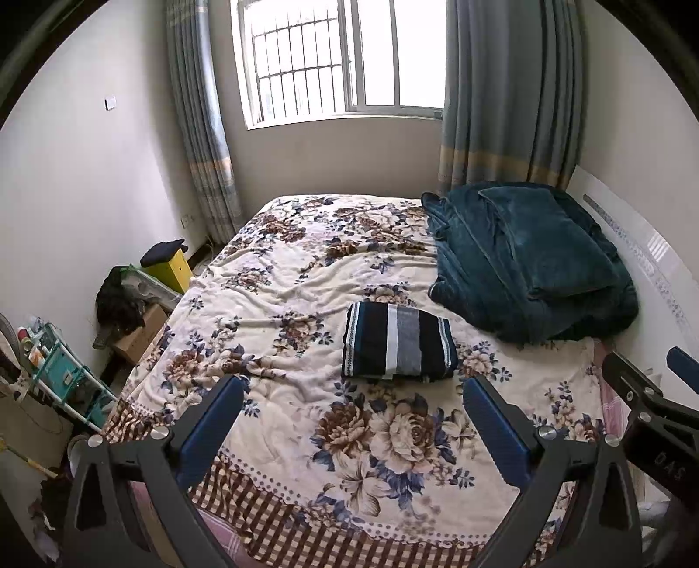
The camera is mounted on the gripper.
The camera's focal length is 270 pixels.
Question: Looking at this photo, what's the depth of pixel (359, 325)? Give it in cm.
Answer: 76.5cm

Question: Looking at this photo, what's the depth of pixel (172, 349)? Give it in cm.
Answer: 77.0cm

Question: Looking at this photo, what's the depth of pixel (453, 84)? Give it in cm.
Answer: 103.8cm

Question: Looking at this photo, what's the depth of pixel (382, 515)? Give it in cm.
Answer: 43.4cm

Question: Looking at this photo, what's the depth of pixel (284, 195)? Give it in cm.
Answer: 182.1cm

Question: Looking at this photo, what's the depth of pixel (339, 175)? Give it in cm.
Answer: 165.7cm

